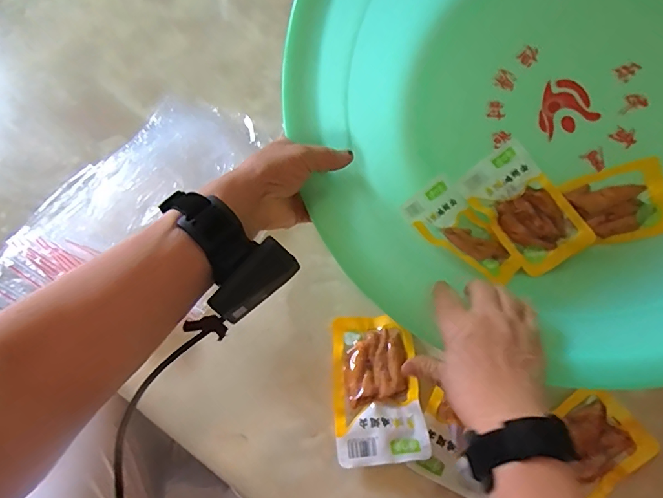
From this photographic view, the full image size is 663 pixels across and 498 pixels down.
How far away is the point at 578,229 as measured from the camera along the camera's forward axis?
1.597 ft

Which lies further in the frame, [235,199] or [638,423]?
[638,423]

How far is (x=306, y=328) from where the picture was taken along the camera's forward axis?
0.48 m

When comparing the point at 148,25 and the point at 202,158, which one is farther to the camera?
the point at 148,25

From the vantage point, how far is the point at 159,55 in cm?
69.2

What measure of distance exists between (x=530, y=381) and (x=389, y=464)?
0.16 meters

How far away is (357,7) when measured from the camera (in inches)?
16.67

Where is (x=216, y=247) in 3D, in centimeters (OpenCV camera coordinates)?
(-8.7, -0.1, 34.1)

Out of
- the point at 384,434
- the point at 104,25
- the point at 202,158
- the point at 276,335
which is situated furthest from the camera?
the point at 104,25

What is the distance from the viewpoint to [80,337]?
0.28 metres

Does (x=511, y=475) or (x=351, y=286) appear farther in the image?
(x=351, y=286)

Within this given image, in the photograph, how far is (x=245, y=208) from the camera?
0.36 m

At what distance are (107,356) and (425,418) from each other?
285 millimetres

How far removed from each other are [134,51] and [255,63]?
0.608ft

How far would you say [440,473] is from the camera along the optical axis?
16.18 inches

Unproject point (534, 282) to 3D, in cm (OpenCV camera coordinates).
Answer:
(21.5, 3.5, 47.8)

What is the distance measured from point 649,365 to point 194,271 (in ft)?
1.13

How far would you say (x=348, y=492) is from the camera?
0.40 metres

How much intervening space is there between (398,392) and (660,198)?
330mm

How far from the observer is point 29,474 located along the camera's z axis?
0.853 ft

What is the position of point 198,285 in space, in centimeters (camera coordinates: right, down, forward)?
(-10.0, 2.8, 34.1)

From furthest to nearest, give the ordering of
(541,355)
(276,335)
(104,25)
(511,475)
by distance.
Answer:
(104,25) → (276,335) → (541,355) → (511,475)

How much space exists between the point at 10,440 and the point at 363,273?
288 mm
